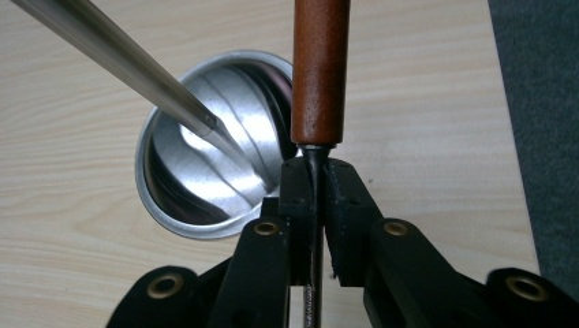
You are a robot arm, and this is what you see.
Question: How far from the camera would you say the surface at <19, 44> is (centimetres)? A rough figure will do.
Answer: 37 centimetres

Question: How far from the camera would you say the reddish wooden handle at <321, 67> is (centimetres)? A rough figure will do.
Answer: 8 centimetres

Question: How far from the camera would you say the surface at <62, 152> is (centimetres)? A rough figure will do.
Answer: 27 centimetres

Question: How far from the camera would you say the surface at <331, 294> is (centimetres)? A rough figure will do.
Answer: 16 centimetres

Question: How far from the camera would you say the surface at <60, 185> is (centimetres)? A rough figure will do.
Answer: 26 centimetres

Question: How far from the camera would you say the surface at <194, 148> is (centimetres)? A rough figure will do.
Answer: 22 centimetres

